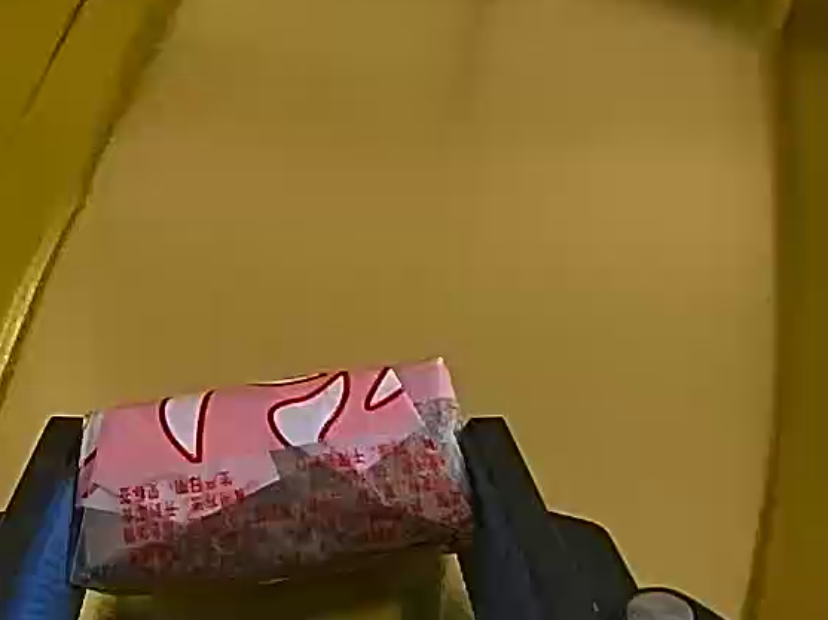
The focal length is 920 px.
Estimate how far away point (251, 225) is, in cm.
17.1
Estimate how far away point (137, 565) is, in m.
0.107
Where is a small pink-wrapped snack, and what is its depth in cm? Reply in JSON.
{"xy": [253, 480], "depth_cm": 10.8}
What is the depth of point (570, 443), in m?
0.148
